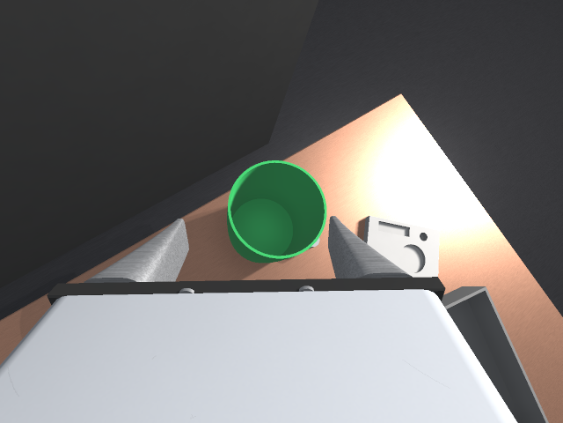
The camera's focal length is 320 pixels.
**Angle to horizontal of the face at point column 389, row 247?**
About 0 deg

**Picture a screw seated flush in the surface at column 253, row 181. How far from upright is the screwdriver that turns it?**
About 89 deg

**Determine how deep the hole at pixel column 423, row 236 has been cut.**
About 1 centimeter

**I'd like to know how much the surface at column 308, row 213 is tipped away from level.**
About 89 deg

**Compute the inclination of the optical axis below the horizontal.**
About 73 deg

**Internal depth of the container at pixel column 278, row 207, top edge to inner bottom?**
About 14 centimeters

